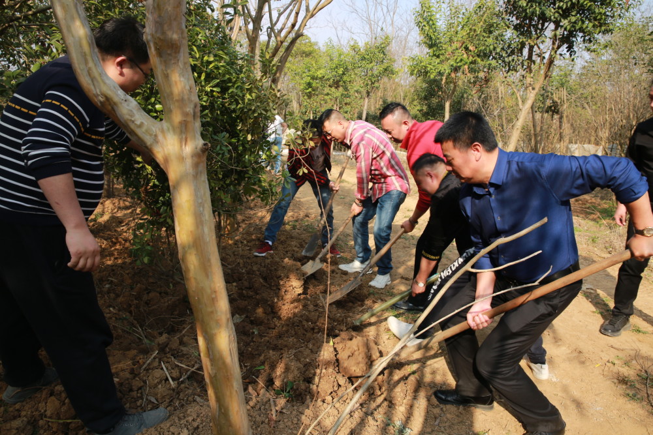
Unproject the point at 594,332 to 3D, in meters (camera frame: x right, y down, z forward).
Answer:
(2.56, 1.10, 3.63)

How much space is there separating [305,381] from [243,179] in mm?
1605

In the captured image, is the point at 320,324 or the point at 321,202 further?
the point at 321,202

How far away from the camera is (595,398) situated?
9.15 ft

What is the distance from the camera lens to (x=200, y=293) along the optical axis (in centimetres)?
154

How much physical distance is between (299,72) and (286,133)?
16.5 m

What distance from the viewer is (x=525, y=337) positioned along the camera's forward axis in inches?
86.2

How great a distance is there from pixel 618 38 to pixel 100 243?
39.0 ft

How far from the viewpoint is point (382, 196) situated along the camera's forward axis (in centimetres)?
420

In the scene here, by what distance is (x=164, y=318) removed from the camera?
3156mm

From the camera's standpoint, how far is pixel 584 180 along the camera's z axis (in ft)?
6.50

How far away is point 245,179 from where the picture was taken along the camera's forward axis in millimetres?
3070

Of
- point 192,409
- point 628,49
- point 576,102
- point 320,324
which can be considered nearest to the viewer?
point 192,409

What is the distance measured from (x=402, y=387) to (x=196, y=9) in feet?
10.7

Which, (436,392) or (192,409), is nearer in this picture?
(192,409)

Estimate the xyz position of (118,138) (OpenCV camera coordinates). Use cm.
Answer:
(-122, -46, 224)

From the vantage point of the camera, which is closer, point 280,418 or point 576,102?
point 280,418

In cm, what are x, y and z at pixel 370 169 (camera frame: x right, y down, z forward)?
(48, -52, 412)

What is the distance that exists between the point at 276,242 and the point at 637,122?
786 cm

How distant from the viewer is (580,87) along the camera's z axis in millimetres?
12578

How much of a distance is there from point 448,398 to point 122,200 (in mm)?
5066

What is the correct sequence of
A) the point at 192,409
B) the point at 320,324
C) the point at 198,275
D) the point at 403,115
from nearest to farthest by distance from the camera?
the point at 198,275
the point at 192,409
the point at 320,324
the point at 403,115

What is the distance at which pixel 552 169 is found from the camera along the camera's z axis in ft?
6.68
